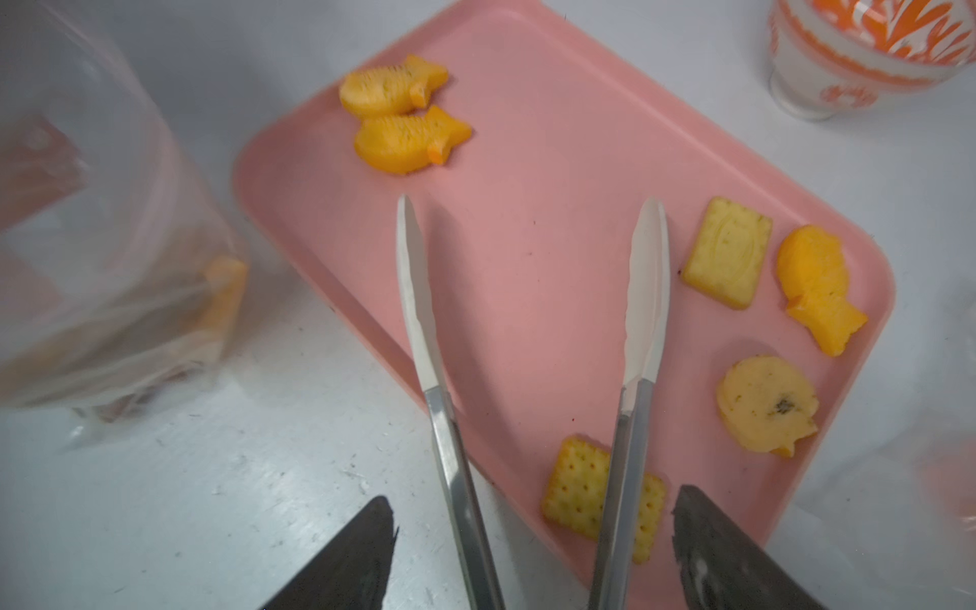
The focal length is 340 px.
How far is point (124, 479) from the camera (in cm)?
14.3
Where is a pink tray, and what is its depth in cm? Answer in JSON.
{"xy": [587, 141], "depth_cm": 21.6}
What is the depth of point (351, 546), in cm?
7.9
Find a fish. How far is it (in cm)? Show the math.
Pixel: (398, 143)
Edges: (357, 152), (471, 128)
Size in pixels = √((471 - 357)² + (152 - 128)²) = 116 px
Actual size ≈ 6.7 cm
Distance from the camera = focal length × actual size / size in pixels = 340 × 6.7 / 116 = 19.6 cm
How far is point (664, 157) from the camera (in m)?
0.215
